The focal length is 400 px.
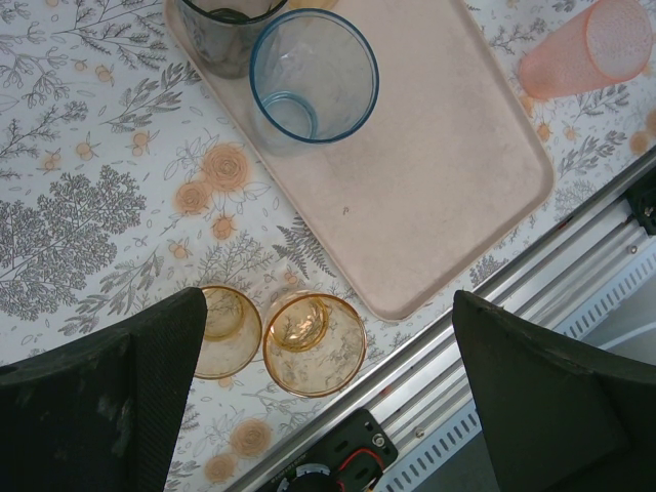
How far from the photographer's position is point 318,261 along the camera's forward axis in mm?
404

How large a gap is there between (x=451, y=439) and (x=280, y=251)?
0.292m

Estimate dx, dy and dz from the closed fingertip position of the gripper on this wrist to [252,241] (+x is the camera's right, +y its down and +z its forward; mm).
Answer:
(-70, -24, 238)

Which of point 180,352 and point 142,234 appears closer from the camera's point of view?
point 180,352

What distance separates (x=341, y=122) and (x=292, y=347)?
22.3 cm

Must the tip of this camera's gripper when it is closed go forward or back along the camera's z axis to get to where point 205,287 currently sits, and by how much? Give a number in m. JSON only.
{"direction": "forward", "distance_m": 0.215}

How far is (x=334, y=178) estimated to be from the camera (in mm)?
399

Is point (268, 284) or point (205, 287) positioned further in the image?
point (268, 284)

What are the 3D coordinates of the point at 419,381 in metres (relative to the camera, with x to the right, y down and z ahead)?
(0.106, 0.149, 0.442)

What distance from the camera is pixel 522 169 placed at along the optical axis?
45.1 cm

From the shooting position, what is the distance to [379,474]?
1.389 ft

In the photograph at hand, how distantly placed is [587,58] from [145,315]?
0.419 metres

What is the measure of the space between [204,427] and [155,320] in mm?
327

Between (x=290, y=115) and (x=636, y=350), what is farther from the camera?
(x=636, y=350)

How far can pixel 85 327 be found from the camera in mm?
356

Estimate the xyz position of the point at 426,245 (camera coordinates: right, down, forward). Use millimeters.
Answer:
(110, -1, 428)

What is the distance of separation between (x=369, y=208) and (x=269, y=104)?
0.141m

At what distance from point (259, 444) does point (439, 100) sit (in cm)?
39.9

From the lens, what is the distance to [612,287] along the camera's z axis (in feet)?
1.634

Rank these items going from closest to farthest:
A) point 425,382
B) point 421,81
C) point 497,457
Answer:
point 497,457, point 421,81, point 425,382

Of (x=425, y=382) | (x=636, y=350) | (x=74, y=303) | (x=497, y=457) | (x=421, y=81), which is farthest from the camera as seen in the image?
(x=636, y=350)

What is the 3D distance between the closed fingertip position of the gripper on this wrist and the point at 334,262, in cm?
25.8

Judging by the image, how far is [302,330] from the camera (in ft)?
1.323

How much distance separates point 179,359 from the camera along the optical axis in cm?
12.4

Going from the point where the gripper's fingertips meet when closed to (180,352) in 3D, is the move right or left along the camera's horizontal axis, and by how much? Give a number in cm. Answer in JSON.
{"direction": "left", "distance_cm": 4.6}

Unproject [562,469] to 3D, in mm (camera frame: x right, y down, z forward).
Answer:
(47, 44, 79)

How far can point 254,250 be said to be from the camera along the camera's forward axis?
388mm
